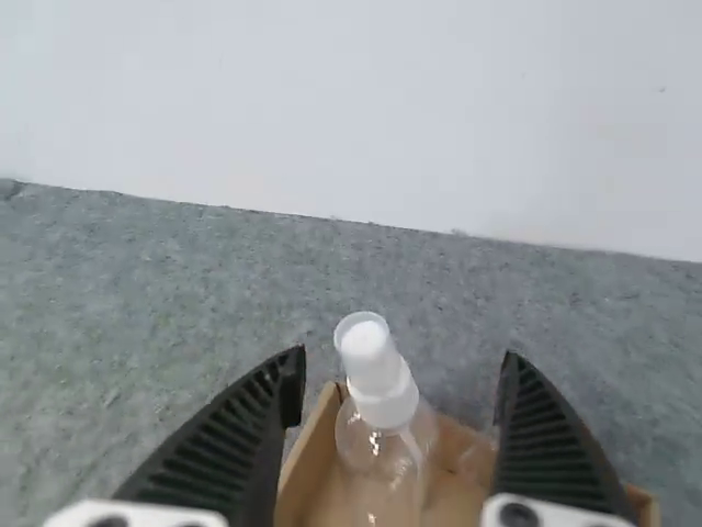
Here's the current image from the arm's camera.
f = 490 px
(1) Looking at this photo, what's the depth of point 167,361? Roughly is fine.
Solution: approx. 15in
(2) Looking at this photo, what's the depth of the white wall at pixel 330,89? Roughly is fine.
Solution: approx. 16in
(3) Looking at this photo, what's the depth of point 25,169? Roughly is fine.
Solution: approx. 21in
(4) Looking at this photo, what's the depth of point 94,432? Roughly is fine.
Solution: approx. 13in
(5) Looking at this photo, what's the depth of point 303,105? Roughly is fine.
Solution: approx. 17in
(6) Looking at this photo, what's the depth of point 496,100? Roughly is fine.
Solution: approx. 15in
